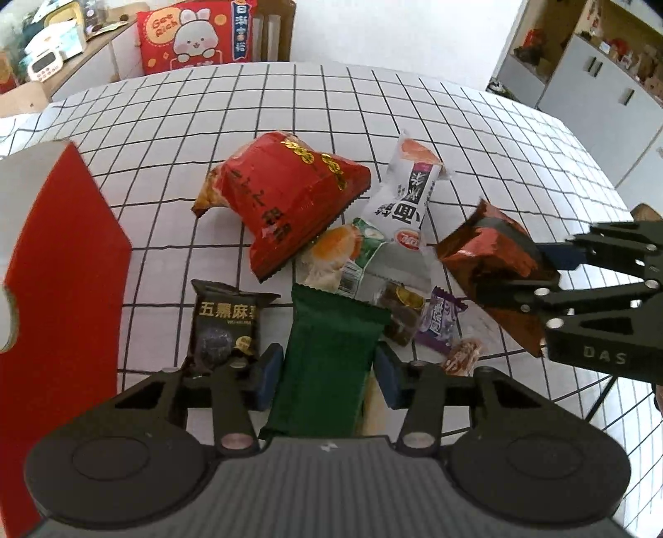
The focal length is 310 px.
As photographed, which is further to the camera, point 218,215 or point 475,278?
point 218,215

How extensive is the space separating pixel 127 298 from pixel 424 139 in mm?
324

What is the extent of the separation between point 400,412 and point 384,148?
242 mm

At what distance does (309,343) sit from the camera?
153 millimetres

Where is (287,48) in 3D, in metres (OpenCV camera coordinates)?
(-0.123, -0.696, 0.757)

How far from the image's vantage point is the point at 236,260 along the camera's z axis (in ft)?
0.693

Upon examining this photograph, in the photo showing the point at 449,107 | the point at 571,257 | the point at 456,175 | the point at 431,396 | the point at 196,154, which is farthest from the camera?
the point at 449,107

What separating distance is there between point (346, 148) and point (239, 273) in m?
0.164

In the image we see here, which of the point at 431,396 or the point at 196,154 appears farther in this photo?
the point at 196,154

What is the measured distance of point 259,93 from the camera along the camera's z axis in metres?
0.322

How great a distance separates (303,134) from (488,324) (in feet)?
0.797

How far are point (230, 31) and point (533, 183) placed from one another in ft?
2.784

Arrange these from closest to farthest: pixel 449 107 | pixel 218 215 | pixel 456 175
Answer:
pixel 218 215 → pixel 456 175 → pixel 449 107

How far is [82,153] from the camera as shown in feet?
0.831

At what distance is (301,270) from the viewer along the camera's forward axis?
212 mm

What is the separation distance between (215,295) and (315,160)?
0.102 metres

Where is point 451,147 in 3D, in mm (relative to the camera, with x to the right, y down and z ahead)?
(139, -145, 310)

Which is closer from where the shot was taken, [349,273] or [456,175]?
[349,273]

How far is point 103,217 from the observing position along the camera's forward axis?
0.158 metres

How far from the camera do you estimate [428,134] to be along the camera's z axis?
12.45 inches

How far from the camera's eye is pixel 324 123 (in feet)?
0.987

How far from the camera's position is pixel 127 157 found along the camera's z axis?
0.253 m

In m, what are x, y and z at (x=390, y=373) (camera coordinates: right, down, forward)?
(0.023, 0.036, 0.109)
